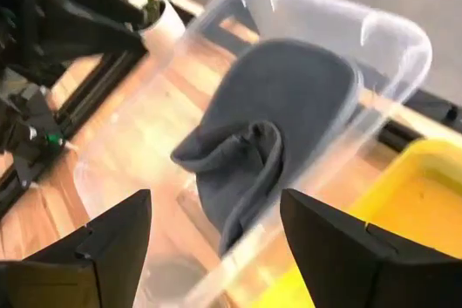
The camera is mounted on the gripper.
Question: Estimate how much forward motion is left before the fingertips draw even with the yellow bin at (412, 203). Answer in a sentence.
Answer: The approach-axis offset between the TCP and the yellow bin at (412, 203) is 12.7 cm.

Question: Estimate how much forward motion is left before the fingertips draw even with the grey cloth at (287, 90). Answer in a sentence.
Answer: The approach-axis offset between the TCP and the grey cloth at (287, 90) is 16.5 cm.

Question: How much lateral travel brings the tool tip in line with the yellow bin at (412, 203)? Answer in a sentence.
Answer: The arm's lateral step to align the jaws with the yellow bin at (412, 203) is 18.9 cm right.

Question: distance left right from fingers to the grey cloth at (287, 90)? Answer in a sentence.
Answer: For the fingers to line up with the grey cloth at (287, 90), the hand should shift 7.4 cm right.

